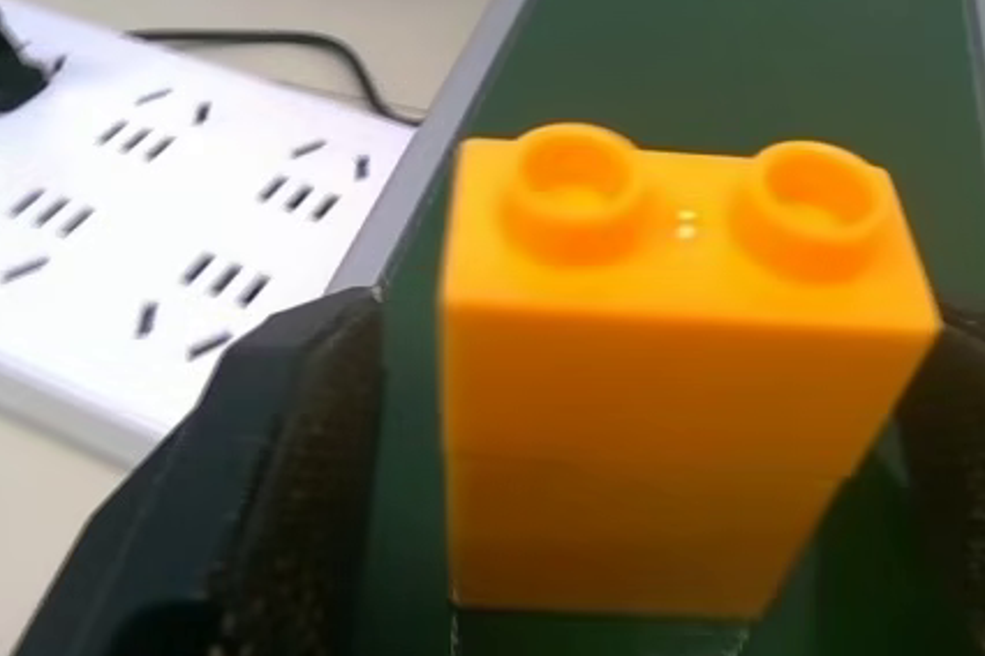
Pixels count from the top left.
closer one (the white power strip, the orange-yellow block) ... the orange-yellow block
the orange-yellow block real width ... 3.6 cm
